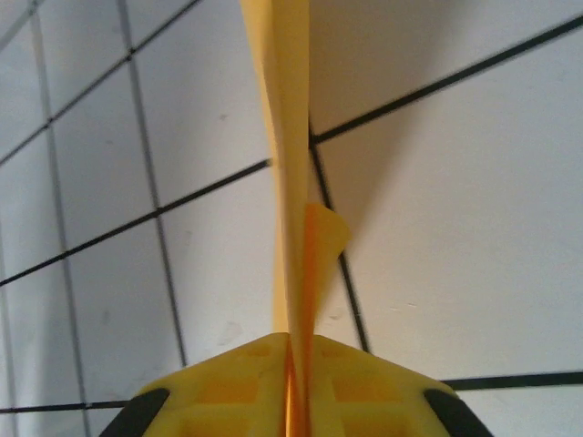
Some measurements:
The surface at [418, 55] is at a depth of 0.130 meters.
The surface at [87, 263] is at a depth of 0.234 meters.
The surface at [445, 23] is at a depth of 0.125 meters.
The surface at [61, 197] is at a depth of 0.254 meters.
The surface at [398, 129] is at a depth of 0.133 meters.
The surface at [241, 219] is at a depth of 0.169 meters.
